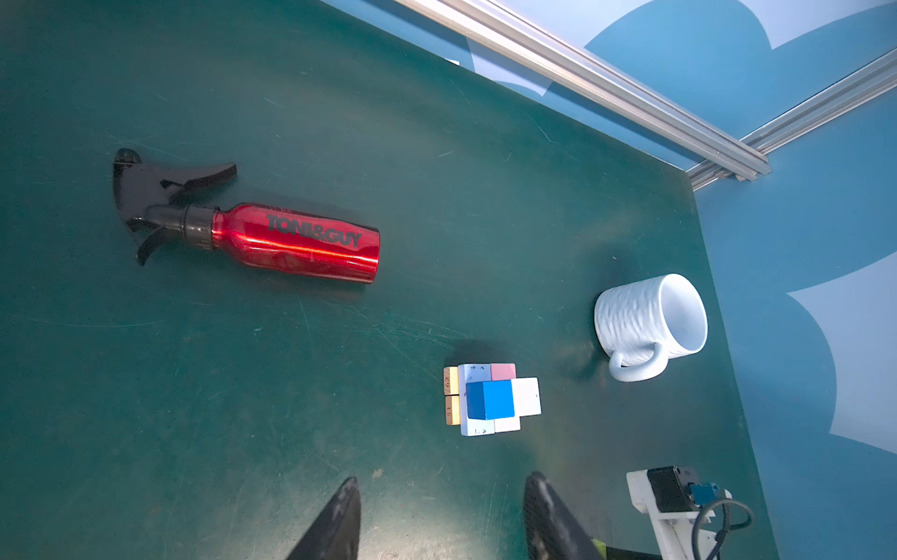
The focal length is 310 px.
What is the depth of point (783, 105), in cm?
50.9
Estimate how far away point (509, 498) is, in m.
0.31
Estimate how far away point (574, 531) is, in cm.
7.0
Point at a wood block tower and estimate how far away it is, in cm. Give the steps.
Position in the image: (490, 399)
Edges: (445, 401), (538, 394)
Size in pixels = √((538 − 445)² + (401 − 394)²) = 93 px
True size ≈ 8.6 cm
Distance = focal length × true size / size in pixels = 310 × 8.6 / 93 = 28.7 cm
